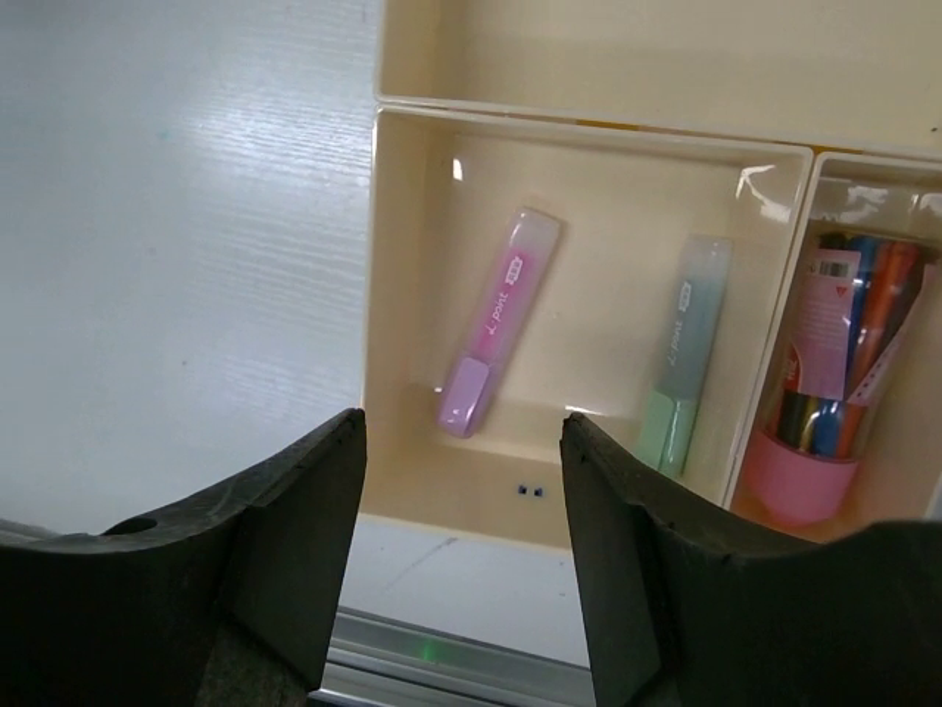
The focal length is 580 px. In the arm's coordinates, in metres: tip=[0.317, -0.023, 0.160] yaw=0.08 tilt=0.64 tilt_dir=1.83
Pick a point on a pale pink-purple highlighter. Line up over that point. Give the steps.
Pale pink-purple highlighter: pixel (493, 321)
Going straight down, the gripper lands at: (512, 320)
Gap right in the image ≈ -0.009 m
Gap up in the image ≈ -0.001 m
Image right, in the arm's axes = (cos(yaw), sin(yaw)) = (cos(0.08), sin(0.08)) = (0.997, 0.080)
Image up, in the arm's axes = (-sin(yaw), cos(yaw)) = (-0.080, 0.997)
Move = gap right · image right + gap up · image up = -0.009 · (0.997, 0.080) + (-0.001) · (-0.080, 0.997) = (-0.009, -0.002) m
Goal = tip + move = (0.317, -0.023) + (-0.009, -0.002) = (0.308, -0.025) m
Length of the move = √((-0.009)² + (-0.002)²) = 0.009 m
Lined up before the move (within 0.02 m)? 0.009 < 0.02, so yes
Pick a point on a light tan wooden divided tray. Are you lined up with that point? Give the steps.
Light tan wooden divided tray: pixel (589, 125)
Going straight down, the gripper lands at: (512, 320)
Gap right in the image ≈ 0.032 m
Gap up in the image ≈ 0.081 m
Image right, in the arm's axes = (cos(yaw), sin(yaw)) = (cos(0.08), sin(0.08)) = (0.997, 0.080)
Image up, in the arm's axes = (-sin(yaw), cos(yaw)) = (-0.080, 0.997)
Move = gap right · image right + gap up · image up = 0.032 · (0.997, 0.080) + 0.081 · (-0.080, 0.997) = (0.025, 0.083) m
Goal = tip + move = (0.317, -0.023) + (0.025, 0.083) = (0.342, 0.060) m
Length of the move = √(0.025² + 0.083²) = 0.087 m
Lined up (within 0.02 m)? 0.087 ≥ 0.02, so no
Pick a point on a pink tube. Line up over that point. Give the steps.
Pink tube: pixel (822, 420)
Going straight down, the gripper lands at: (512, 320)
Gap right in the image ≈ 0.133 m
Gap up in the image ≈ -0.032 m
Image right, in the arm's axes = (cos(yaw), sin(yaw)) = (cos(0.08), sin(0.08)) = (0.997, 0.080)
Image up, in the arm's axes = (-sin(yaw), cos(yaw)) = (-0.080, 0.997)
Move = gap right · image right + gap up · image up = 0.133 · (0.997, 0.080) + (-0.032) · (-0.080, 0.997) = (0.135, -0.021) m
Goal = tip + move = (0.317, -0.023) + (0.135, -0.021) = (0.452, -0.044) m
Length of the move = √(0.135² + (-0.021)²) = 0.137 m
Lined up before the move (within 0.02 m)? 0.137 ≥ 0.02, so no
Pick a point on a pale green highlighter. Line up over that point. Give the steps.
Pale green highlighter: pixel (680, 354)
Going straight down, the gripper lands at: (512, 320)
Gap right in the image ≈ 0.078 m
Gap up in the image ≈ -0.011 m
Image right, in the arm's axes = (cos(yaw), sin(yaw)) = (cos(0.08), sin(0.08)) = (0.997, 0.080)
Image up, in the arm's axes = (-sin(yaw), cos(yaw)) = (-0.080, 0.997)
Move = gap right · image right + gap up · image up = 0.078 · (0.997, 0.080) + (-0.011) · (-0.080, 0.997) = (0.079, -0.005) m
Goal = tip + move = (0.317, -0.023) + (0.079, -0.005) = (0.396, -0.028) m
Length of the move = √(0.079² + (-0.005)²) = 0.079 m
Lined up before the move (within 0.02 m)? 0.079 ≥ 0.02, so no
